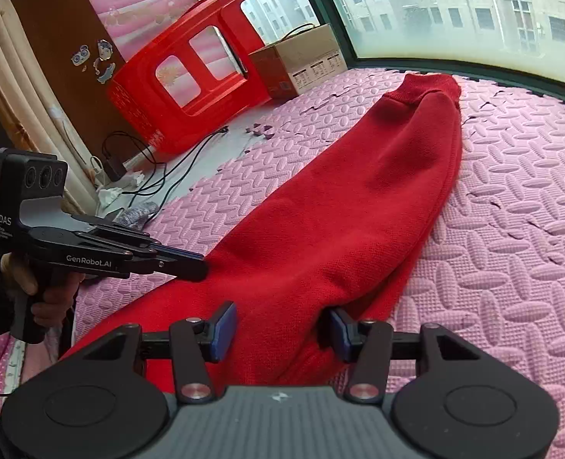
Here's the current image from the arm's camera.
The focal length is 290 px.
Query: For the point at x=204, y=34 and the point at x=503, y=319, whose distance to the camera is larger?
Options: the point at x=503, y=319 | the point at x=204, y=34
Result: the point at x=204, y=34
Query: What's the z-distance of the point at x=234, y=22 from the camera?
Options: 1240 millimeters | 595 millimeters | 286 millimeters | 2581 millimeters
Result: 595 millimeters
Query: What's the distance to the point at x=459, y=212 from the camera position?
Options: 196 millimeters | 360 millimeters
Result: 196 millimeters
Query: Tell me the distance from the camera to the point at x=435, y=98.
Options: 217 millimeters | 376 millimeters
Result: 217 millimeters
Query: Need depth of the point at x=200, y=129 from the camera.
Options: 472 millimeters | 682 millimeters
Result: 682 millimeters
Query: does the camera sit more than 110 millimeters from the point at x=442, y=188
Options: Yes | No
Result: Yes
